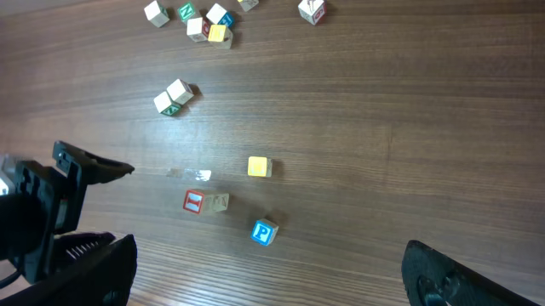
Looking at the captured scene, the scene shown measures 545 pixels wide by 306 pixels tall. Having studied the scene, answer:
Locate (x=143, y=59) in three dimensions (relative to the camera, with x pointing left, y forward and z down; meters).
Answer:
(0.259, 0.563, -0.192)

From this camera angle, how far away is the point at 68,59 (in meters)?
0.630

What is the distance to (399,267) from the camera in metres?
0.385

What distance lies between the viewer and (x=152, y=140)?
53.5 centimetres

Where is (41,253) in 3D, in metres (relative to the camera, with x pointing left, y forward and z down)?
(0.205, 0.246, 0.091)

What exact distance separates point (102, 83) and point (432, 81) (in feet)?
2.059

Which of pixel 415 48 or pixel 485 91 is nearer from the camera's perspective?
pixel 485 91

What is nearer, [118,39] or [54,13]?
[118,39]

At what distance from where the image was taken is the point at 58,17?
65.7cm

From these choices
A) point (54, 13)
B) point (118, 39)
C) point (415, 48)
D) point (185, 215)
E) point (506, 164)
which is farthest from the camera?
point (54, 13)

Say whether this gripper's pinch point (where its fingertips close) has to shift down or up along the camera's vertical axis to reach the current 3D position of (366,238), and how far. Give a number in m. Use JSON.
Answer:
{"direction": "down", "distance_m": 0.091}

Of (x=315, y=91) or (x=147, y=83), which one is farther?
(x=147, y=83)

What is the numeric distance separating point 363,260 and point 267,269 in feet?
0.487

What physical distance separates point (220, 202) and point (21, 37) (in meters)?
0.705

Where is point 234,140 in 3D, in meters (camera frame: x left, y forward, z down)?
(0.061, 0.482, -0.020)

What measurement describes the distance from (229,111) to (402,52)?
0.960ft

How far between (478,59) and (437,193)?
0.195m

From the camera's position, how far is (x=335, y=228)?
0.417 meters

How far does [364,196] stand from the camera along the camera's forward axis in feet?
1.341

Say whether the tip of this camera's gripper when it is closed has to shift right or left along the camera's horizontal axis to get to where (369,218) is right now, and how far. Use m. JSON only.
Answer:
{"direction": "right", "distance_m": 0.146}

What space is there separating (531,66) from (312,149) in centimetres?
30.8

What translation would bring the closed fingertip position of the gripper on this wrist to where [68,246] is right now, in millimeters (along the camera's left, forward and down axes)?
(227, 214, 71)

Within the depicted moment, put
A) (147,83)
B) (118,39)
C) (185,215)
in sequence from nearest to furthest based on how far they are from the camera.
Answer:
(185,215)
(147,83)
(118,39)

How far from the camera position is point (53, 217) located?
9.55 inches

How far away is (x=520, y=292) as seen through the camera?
34.2 cm

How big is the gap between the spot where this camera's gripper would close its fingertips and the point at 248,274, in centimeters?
39.3

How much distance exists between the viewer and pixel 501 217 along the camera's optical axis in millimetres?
355
